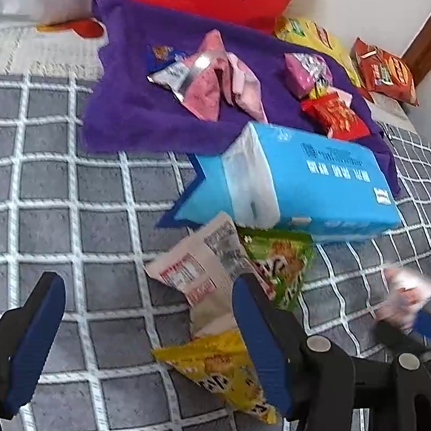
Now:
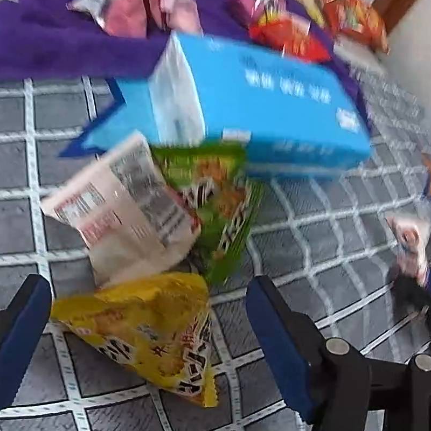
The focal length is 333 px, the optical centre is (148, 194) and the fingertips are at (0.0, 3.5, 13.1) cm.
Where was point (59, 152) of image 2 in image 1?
[156, 223]
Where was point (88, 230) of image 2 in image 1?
[192, 294]
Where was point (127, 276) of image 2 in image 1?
[215, 325]
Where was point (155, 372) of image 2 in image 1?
[243, 397]
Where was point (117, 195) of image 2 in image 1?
[213, 266]
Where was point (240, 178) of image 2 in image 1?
[303, 254]
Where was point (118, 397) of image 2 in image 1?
[207, 417]
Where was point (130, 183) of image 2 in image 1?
[222, 256]
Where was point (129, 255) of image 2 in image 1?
[219, 310]
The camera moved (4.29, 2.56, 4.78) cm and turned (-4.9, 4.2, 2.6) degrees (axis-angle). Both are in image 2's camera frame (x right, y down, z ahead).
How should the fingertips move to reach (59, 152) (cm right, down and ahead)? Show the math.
Same point in image 1: (156, 223)
Lens distortion: small
Corrected for the turn = (156, 223) rotated by (4.9, -4.2, -2.6) degrees = (132, 195)
Disparity in x = 132 - 59 = 73 px
Pixels from centre = 132 - 148 = -16 px
Depth = (focal length * move right - pixels from centre * move ahead) / disparity = (333 * 4.29 - (-16) * 4.78) / 73 = (1428.57 - (-76.48)) / 73 = 1505.05 / 73 = 20.6 cm
Right of the camera ≈ -5.7 cm
Down from the camera ≈ -2.7 cm
From the fingertips = (right, down, depth) - fingertips = (-5.7, -2.7, 20.6) - (0.0, 3.5, 13.1) = (-5.7, -6.2, 7.5) cm
Between the fingers? no
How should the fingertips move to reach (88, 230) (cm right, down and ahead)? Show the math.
Same point in image 1: (192, 294)
Lens distortion: small
Corrected for the turn = (192, 294) rotated by (4.9, -4.2, -2.6) degrees = (170, 262)
Disparity in x = 170 - 88 = 82 px
Pixels from centre = 170 - 148 = 22 px
Depth = (focal length * move right - pixels from centre * move ahead) / disparity = (333 * 4.29 - 22 * 4.78) / 82 = (1428.57 - 105.16) / 82 = 1323.41 / 82 = 16.1 cm
Right of the camera = (x - centre x) * depth / focal length = (88 - 148) * 16.1 / 333 = -2.9 cm
Down from the camera = (y - centre y) * depth / focal length = (230 - 194) * 16.1 / 333 = 1.7 cm
From the fingertips = (right, down, depth) - fingertips = (-2.9, 1.7, 16.1) - (0.0, 3.5, 13.1) = (-2.9, -1.8, 3.0) cm
Between the fingers? no
